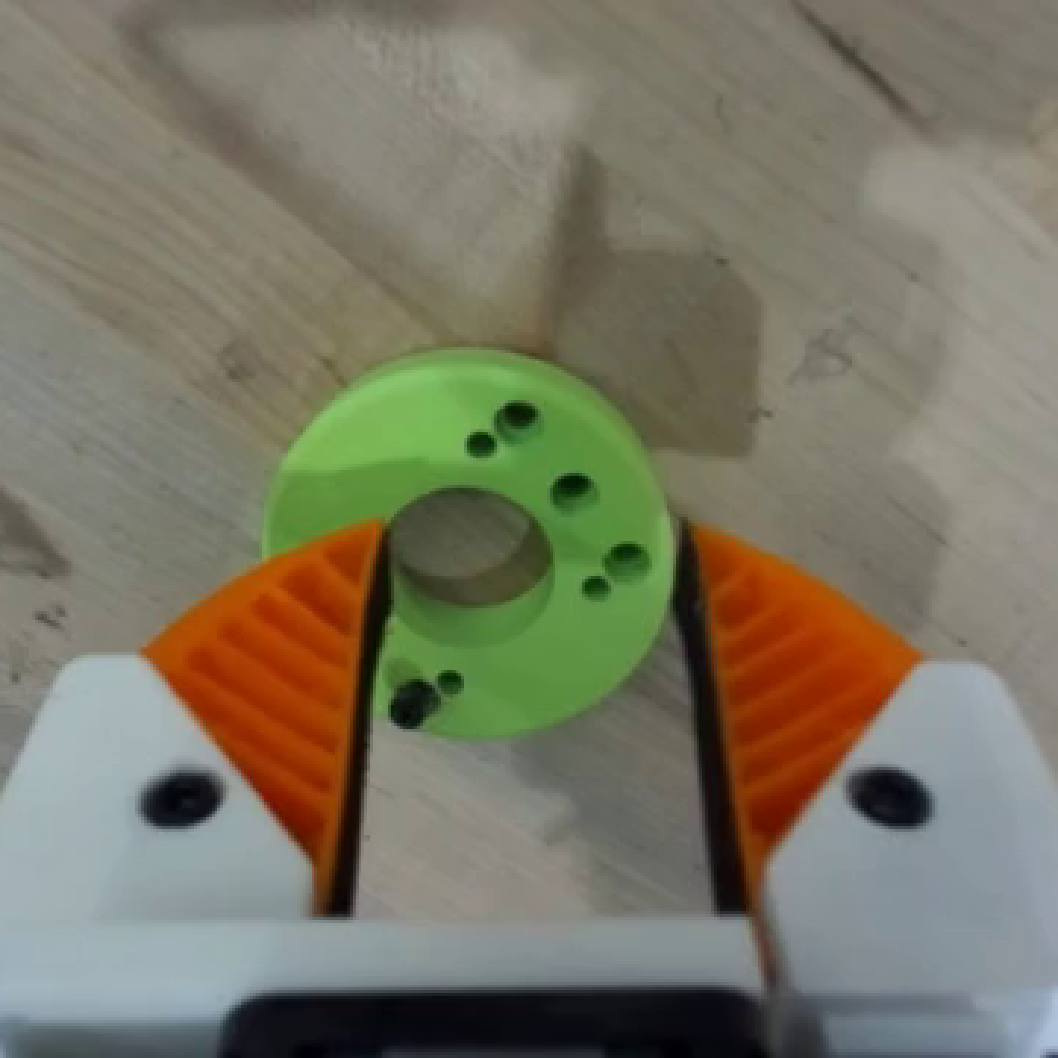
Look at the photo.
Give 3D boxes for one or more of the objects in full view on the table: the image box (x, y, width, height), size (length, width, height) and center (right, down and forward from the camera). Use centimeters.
- green plastic disc: [264, 347, 412, 391]; [8.8, 7.9, 1.9]; [-0.9, 0.1, 23.8] cm

